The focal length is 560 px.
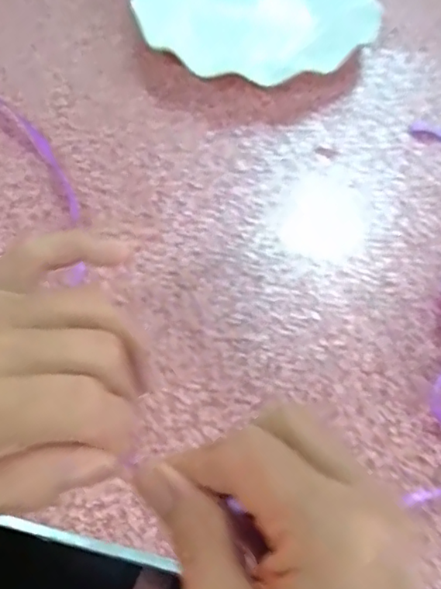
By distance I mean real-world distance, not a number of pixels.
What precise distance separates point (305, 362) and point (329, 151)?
6.74 inches

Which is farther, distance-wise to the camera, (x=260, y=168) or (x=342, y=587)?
(x=260, y=168)

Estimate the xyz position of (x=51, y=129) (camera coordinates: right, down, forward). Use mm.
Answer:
(-122, -116, 416)

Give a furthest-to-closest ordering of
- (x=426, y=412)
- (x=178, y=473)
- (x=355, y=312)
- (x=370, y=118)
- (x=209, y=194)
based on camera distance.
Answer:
(x=370, y=118) > (x=209, y=194) > (x=355, y=312) > (x=426, y=412) > (x=178, y=473)

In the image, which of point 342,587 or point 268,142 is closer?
point 342,587

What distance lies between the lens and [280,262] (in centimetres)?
36.4

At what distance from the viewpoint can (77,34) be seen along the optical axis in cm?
46.6

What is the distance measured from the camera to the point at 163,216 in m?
0.379

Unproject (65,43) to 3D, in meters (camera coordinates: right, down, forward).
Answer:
(-0.120, -0.191, 0.456)

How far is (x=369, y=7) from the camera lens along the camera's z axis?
18.28 inches

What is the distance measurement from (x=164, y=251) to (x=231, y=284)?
0.158 feet

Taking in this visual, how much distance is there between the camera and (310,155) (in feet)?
1.377

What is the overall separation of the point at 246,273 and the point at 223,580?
0.222 meters

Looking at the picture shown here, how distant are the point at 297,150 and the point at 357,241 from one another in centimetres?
8.9

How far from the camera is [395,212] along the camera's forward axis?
39.3cm

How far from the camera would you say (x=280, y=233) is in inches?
14.82

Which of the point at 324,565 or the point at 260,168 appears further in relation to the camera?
the point at 260,168

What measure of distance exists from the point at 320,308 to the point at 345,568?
0.215 m

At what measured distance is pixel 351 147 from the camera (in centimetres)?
42.8

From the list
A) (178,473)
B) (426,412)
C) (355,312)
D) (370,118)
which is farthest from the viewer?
(370,118)

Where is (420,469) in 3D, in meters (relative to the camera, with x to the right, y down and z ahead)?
(0.105, 0.093, 0.296)

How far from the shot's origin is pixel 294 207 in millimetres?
390

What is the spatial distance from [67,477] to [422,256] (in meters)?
0.272
